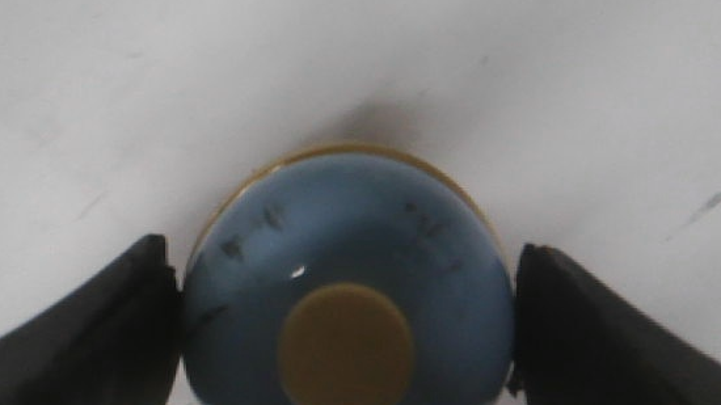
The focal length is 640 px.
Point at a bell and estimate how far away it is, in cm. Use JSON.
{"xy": [348, 315], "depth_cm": 9.4}
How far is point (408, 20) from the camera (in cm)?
17.5
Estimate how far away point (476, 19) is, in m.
0.18
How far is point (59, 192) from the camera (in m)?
0.17
